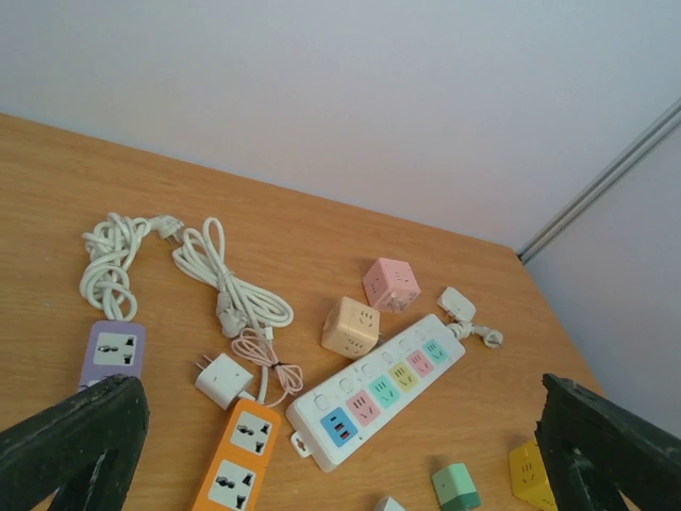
As pictured, are the gripper fingers to the left or the right of the tan cube plug?
=> Left.
Could you work out how the long white power strip seen at (334,417) must move to reach the tan cube plug seen at (351,325), in terms of the camera's left/right, up/down and forward/back?
=> 0.021 m right, 0.089 m up and 0.067 m forward.
